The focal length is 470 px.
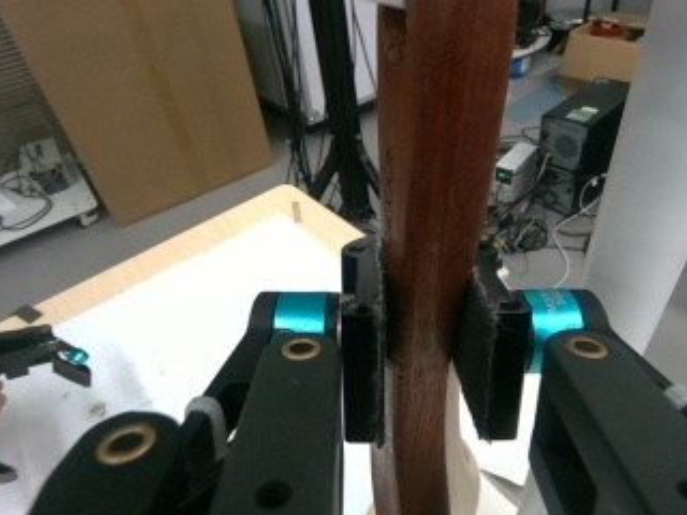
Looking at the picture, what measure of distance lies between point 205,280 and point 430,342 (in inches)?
24.02

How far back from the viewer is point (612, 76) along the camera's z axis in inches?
85.67

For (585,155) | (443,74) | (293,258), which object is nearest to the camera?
(443,74)

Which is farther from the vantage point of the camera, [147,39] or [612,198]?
[147,39]

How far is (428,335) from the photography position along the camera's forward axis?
0.09 m

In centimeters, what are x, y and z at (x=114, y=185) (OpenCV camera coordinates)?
(-89.5, -28.3, 187.4)

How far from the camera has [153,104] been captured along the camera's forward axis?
5.896 feet

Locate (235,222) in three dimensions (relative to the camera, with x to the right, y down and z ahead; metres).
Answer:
(-0.177, -0.058, 0.777)

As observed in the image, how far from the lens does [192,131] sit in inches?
75.76

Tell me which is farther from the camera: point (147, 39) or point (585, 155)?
point (147, 39)

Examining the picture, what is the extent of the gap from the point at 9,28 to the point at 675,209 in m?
1.90

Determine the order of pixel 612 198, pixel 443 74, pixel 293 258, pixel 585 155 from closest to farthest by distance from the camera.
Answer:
pixel 443 74 < pixel 612 198 < pixel 293 258 < pixel 585 155

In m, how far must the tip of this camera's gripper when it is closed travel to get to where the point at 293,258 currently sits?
0.56

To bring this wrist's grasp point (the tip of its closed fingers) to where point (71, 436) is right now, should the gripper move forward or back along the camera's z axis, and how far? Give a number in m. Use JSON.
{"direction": "forward", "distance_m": 0.390}

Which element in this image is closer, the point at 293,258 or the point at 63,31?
the point at 293,258

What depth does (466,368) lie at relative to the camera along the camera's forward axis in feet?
0.29

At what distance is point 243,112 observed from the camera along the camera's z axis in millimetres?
1998

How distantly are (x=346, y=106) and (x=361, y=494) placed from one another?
1.25m

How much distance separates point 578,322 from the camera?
0.08 meters

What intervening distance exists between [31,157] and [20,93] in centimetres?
37.1

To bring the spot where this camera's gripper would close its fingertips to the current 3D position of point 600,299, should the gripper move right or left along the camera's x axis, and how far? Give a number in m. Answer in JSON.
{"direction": "right", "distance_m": 0.034}

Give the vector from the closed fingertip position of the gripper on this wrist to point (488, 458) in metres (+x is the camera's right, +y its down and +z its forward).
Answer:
(0.115, 0.174, 0.300)

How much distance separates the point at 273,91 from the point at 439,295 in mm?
2437

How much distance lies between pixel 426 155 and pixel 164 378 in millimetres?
542

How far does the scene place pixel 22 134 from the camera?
7.447 feet

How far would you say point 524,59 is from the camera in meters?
2.62

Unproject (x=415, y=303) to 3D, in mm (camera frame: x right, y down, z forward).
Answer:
(13, 9, 86)
